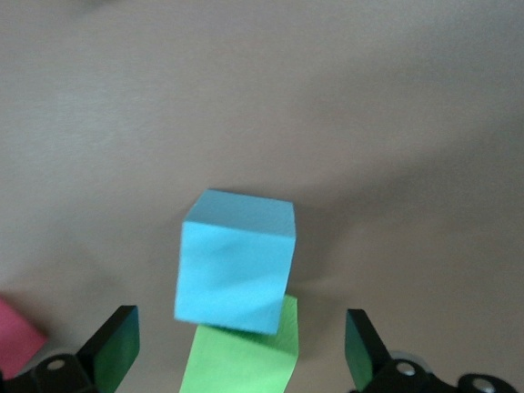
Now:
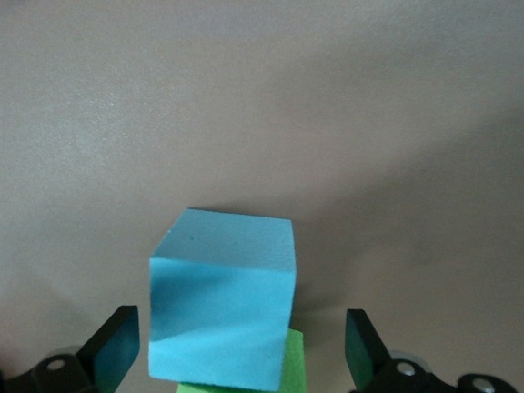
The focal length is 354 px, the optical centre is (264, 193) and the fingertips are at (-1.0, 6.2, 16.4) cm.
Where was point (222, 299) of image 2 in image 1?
[237, 256]
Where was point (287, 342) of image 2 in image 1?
[284, 305]
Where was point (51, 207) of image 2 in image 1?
[93, 184]
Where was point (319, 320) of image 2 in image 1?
[312, 290]
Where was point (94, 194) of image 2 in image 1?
[130, 173]
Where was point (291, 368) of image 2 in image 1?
[287, 323]
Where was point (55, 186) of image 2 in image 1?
[97, 166]
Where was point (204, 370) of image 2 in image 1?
[218, 314]
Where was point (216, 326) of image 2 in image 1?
[231, 278]
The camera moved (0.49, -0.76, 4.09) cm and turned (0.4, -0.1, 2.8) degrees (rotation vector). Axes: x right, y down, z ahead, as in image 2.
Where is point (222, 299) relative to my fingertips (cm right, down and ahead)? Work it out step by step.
Match in image 1: (237, 256)
Lens distortion: small
Corrected for the turn = (237, 256) rotated by (-0.4, 0.1, -2.8) degrees = (241, 260)
Shift in y = 260 - 299 = -39 px
Pixels from centre = 260 - 193 = 67 px
Depth = (focal length * move down - pixels from centre * move ahead) / shift = (354 * (-0.76) - 67 * 4.09) / (-39) = (-269.04 - 274.03) / (-39) = -543.07 / (-39) = 13.9 cm
Right of the camera = (x - centre x) * depth / focal length = (222 - 264) * 13.9 / 354 = -1.6 cm
Down from the camera = (y - centre y) * depth / focal length = (299 - 193) * 13.9 / 354 = 4.2 cm
From the fingertips = (right, down, depth) - fingertips = (-1.6, 4.2, 13.9) - (-1.0, 6.2, 16.4) = (-0.6, -2.0, -2.5) cm
Between the fingers? no
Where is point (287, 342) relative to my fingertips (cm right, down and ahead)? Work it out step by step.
Match in image 1: (284, 305)
Lens distortion: small
Corrected for the turn = (284, 305) rotated by (-0.4, 0.1, -2.8) degrees = (290, 307)
Shift in y = 307 - 342 = -35 px
Pixels from centre = 307 - 193 = 114 px
Depth = (focal length * move down - pixels from centre * move ahead) / shift = (354 * (-0.76) - 114 * 4.09) / (-35) = (-269.04 - 466.26) / (-35) = -735.3 / (-35) = 21.0 cm
Right of the camera = (x - centre x) * depth / focal length = (287 - 264) * 21.0 / 354 = 1.4 cm
Down from the camera = (y - centre y) * depth / focal length = (342 - 193) * 21.0 / 354 = 8.8 cm
From the fingertips = (right, down, depth) - fingertips = (1.4, 8.8, 21.0) - (-1.0, 6.2, 16.4) = (2.4, 2.6, 4.6) cm
Between the fingers? no
